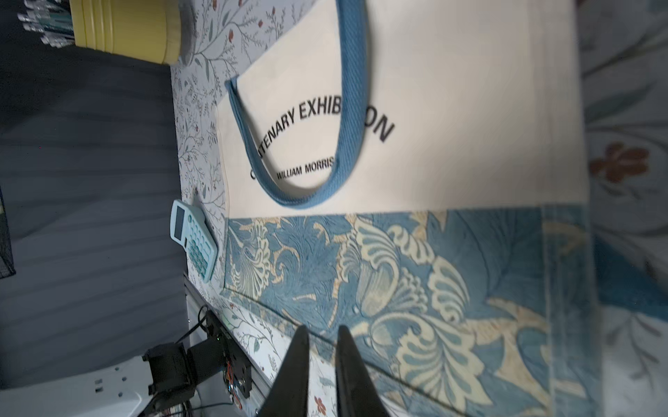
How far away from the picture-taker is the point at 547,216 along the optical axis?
11.2 cm

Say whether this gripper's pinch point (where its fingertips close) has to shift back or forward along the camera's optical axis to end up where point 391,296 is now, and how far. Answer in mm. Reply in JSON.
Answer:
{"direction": "forward", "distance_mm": 75}

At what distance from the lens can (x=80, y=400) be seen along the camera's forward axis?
0.296 metres

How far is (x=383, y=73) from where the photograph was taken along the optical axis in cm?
15.6

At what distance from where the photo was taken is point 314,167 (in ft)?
0.698

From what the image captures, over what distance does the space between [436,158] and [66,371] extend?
0.882m

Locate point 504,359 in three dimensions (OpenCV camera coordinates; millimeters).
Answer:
(98, 78, 127)

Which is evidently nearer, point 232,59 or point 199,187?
point 232,59

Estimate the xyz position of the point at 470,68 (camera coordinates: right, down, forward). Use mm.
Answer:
(78, -68, 124)

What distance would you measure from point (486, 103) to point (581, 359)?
0.122 meters

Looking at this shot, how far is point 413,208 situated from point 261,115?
0.674 feet

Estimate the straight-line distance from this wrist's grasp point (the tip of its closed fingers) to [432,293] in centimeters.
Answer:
8.8

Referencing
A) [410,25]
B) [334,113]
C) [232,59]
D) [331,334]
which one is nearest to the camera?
[331,334]

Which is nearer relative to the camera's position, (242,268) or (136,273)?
(242,268)

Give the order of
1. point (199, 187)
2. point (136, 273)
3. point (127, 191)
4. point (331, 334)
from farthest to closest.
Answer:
point (136, 273) > point (127, 191) > point (199, 187) > point (331, 334)

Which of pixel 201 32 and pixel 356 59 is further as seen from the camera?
pixel 201 32

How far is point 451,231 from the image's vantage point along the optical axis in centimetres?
13.9

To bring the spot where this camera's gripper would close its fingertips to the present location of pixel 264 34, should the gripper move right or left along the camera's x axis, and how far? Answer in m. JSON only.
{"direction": "left", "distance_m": 0.066}

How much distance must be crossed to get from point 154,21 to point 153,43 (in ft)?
0.097

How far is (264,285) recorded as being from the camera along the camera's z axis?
31.5 centimetres

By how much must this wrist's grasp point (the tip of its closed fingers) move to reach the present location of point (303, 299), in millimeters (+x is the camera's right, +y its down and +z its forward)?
(-22, 42, 152)

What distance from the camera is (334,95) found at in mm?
187

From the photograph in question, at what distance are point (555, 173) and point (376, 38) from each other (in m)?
0.126

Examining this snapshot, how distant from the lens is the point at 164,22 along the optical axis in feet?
1.229

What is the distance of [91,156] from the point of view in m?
0.518

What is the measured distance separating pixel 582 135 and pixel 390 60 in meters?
0.104

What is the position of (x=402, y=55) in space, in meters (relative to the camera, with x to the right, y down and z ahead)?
(0.049, -0.087, 0.147)
